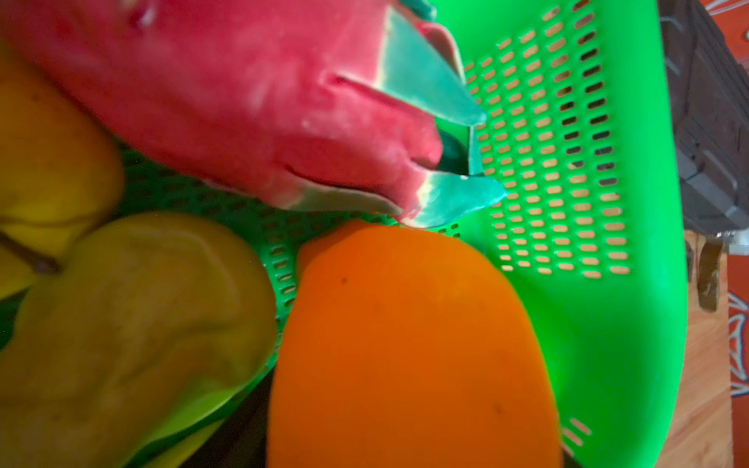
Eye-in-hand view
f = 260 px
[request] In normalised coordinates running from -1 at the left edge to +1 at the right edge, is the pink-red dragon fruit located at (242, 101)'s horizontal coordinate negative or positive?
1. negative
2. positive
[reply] 1. negative
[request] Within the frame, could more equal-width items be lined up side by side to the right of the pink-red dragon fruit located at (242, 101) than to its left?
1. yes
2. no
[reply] 1. yes
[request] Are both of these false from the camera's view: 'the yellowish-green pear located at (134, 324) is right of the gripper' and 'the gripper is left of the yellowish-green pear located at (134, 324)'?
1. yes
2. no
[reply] 1. yes
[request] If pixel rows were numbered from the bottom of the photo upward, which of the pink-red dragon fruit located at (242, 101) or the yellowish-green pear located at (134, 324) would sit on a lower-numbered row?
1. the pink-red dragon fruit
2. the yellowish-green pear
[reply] 2. the yellowish-green pear
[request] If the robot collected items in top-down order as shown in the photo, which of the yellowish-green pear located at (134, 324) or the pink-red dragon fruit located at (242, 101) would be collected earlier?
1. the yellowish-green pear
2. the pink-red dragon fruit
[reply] 2. the pink-red dragon fruit
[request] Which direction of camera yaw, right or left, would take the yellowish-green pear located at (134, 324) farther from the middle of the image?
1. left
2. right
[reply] 2. right
